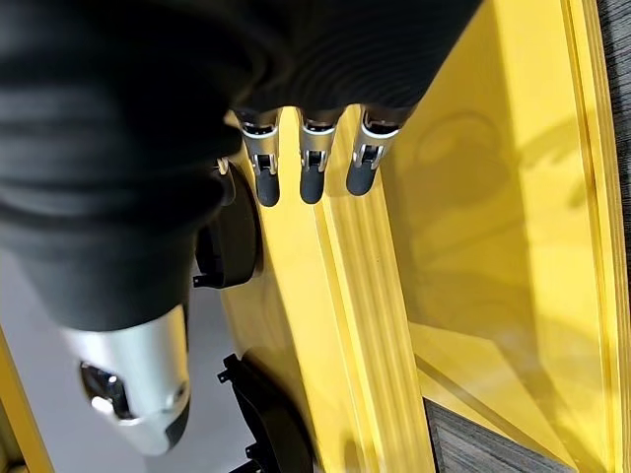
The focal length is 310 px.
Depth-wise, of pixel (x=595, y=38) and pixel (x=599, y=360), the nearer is pixel (x=595, y=38).
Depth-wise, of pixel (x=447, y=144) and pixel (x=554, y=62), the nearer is pixel (x=554, y=62).
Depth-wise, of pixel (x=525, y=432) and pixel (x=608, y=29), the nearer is pixel (x=608, y=29).
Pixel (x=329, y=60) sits 0.064 metres from the camera.
